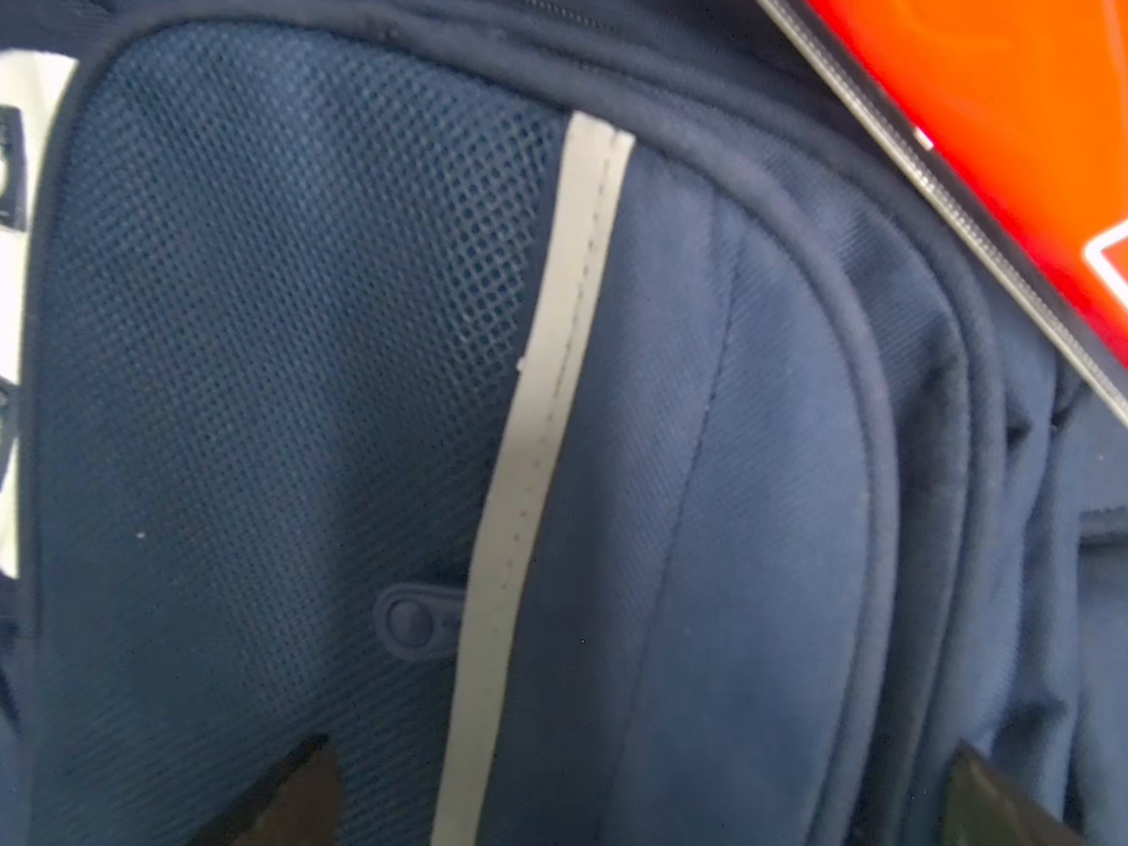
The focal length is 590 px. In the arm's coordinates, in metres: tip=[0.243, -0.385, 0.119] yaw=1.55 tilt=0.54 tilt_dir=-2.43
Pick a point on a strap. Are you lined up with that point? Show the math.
Strap: at (598, 148)
Spot straight below the gripper: (627, 754)
Offset right in the image ≈ -0.001 m
Offset up in the image ≈ 0.089 m
Image right, in the arm's axes = (cos(yaw), sin(yaw)) = (cos(1.55), sin(1.55)) = (0.021, 1.000)
Image up, in the arm's axes = (-sin(yaw), cos(yaw)) = (-1.000, 0.021)
Move = offset right * image right + offset up * image up = -0.001 * (0.021, 1.000) + 0.089 * (-1.000, 0.021) = (-0.089, 0.001) m
New position = tip + move = (0.243, -0.385) + (-0.089, 0.001) = (0.154, -0.384) m
Length of the move = sqrt((-0.089)^2 + 0.001^2) = 0.089 m
Lined up (within 0.02 m)? 0.089 >= 0.02, so no
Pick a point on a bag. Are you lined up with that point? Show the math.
Bag: at (429, 388)
Spot straight below the gripper: (627, 754)
Offset right in the image ≈ -0.031 m
Offset up in the image ≈ 0.056 m
Image right, in the arm's axes = (cos(yaw), sin(yaw)) = (cos(1.55), sin(1.55)) = (0.021, 1.000)
Image up, in the arm's axes = (-sin(yaw), cos(yaw)) = (-1.000, 0.021)
Move = offset right * image right + offset up * image up = -0.031 * (0.021, 1.000) + 0.056 * (-1.000, 0.021) = (-0.057, -0.030) m
New position = tip + move = (0.243, -0.385) + (-0.057, -0.030) = (0.186, -0.415) m
Length of the move = sqrt((-0.057)^2 + (-0.030)^2) = 0.064 m
Lined up (within 0.02 m)? 0.064 >= 0.02, so no
